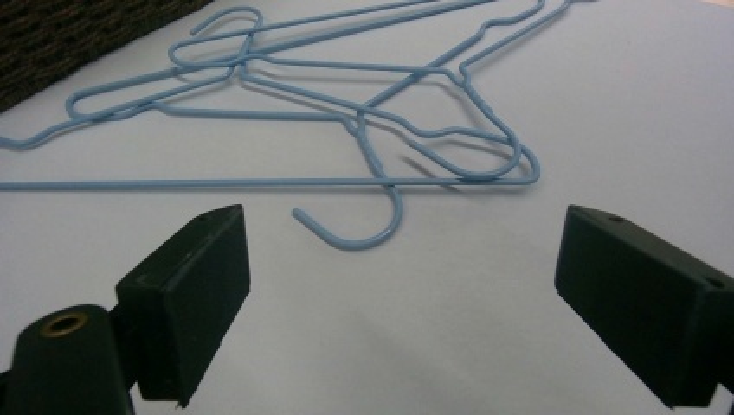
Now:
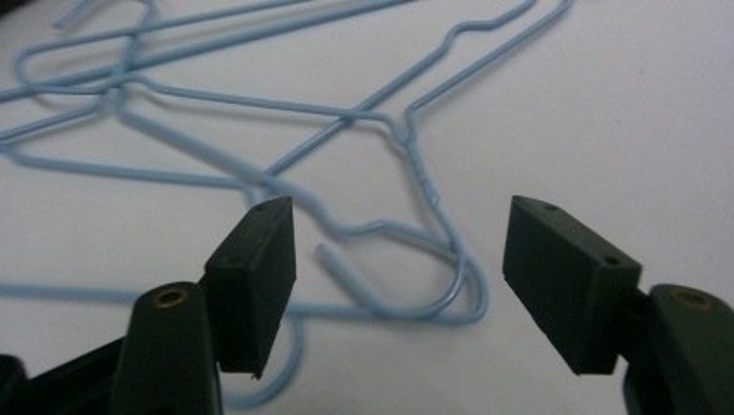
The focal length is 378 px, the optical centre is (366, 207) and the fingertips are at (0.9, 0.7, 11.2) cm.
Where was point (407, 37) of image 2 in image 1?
[451, 29]
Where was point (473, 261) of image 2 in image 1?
[526, 147]
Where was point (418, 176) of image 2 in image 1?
[475, 100]
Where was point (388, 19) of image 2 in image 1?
[436, 20]
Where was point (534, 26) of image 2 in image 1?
[544, 17]
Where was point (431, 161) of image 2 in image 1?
[482, 94]
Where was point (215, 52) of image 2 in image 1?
[312, 42]
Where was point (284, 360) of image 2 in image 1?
[389, 218]
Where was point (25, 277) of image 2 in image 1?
[179, 179]
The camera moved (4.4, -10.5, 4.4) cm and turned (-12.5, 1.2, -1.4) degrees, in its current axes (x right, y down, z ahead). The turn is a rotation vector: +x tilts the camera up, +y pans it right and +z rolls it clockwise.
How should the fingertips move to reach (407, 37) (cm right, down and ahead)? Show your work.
Same point in image 1: (451, 29)
Lens distortion: small
Without the rotation = (451, 29) rotated by (12.5, -1.2, 1.4) degrees = (460, -82)
Disparity in y = -82 - 37 = -119 px
Pixels from centre = -82 - 207 = -289 px
Depth = (focal length * move down - pixels from centre * move ahead) / disparity = (378 * (-10.5) - (-289) * 4.4) / (-119) = (-3969 - (-1271.6)) / (-119) = -2697.4 / (-119) = 22.7 cm
Right of the camera = (x - centre x) * depth / focal length = (407 - 366) * 22.7 / 378 = 2.5 cm
Down from the camera = (y - centre y) * depth / focal length = (37 - 207) * 22.7 / 378 = -10.2 cm
From the fingertips = (right, down, depth) - fingertips = (2.5, -10.2, 22.7) - (0.9, 0.7, 11.2) = (1.6, -10.9, 11.5) cm
Between the fingers? no
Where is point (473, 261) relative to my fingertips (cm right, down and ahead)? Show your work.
Same point in image 1: (526, 147)
Lens distortion: small
Without the rotation = (526, 147) rotated by (12.5, -1.2, 1.4) degrees = (529, 63)
Disparity in y = 63 - 261 = -198 px
Pixels from centre = 63 - 207 = -144 px
Depth = (focal length * move down - pixels from centre * move ahead) / disparity = (378 * (-10.5) - (-144) * 4.4) / (-198) = (-3969 - (-633.6)) / (-198) = -3335.4 / (-198) = 16.8 cm
Right of the camera = (x - centre x) * depth / focal length = (473 - 366) * 16.8 / 378 = 4.8 cm
Down from the camera = (y - centre y) * depth / focal length = (261 - 207) * 16.8 / 378 = 2.4 cm
From the fingertips = (right, down, depth) - fingertips = (4.8, 2.4, 16.8) - (0.9, 0.7, 11.2) = (3.9, 1.7, 5.6) cm
Between the fingers? no
